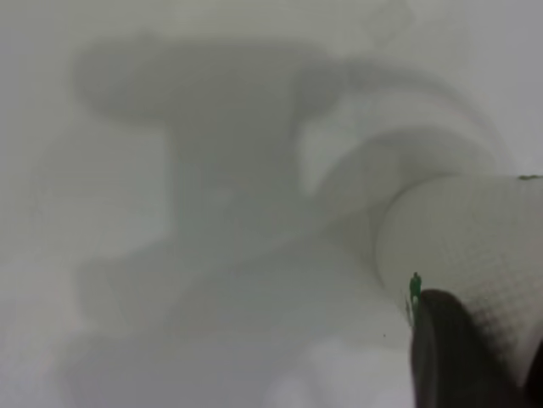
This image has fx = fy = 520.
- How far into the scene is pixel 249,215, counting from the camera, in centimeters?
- ~21.2 cm.
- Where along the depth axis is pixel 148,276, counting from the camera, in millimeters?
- ~210 mm.
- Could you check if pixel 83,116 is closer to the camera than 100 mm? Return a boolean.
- False
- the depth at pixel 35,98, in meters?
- ~0.193 m.
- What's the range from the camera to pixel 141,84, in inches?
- ~7.8 in.
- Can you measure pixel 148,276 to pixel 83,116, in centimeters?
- ~6.7 cm.
